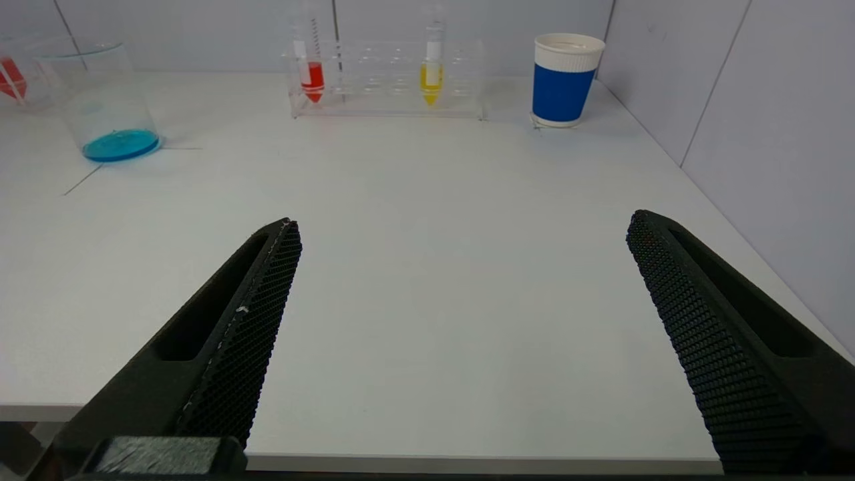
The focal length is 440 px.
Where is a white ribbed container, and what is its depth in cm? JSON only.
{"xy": [568, 52], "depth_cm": 45.7}
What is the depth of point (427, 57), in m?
0.501
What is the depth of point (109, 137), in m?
0.428
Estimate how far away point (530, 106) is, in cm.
57.1
